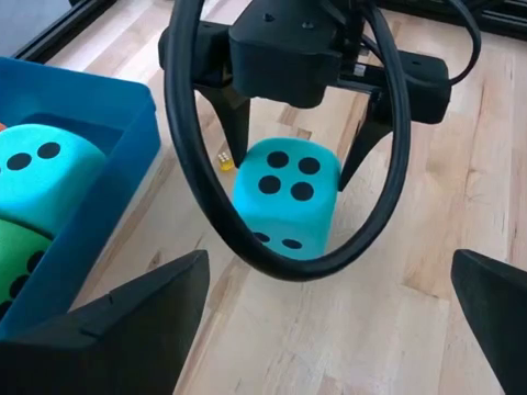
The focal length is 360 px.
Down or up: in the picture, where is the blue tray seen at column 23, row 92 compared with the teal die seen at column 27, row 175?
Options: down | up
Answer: up
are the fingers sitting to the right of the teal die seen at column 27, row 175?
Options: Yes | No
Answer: Yes
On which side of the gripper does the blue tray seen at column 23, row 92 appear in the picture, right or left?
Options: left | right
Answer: left
